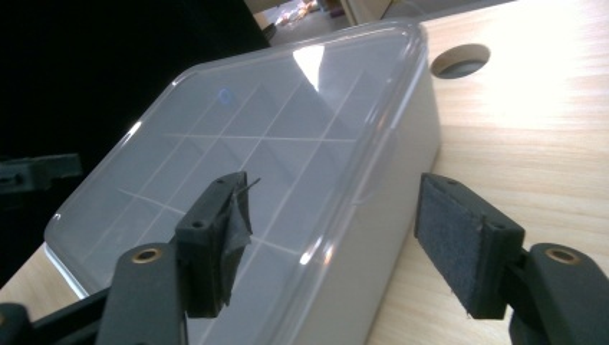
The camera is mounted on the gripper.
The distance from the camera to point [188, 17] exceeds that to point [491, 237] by 40 inches.
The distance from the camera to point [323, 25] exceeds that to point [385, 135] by 74 inches.
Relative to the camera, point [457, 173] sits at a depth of 9 inches.
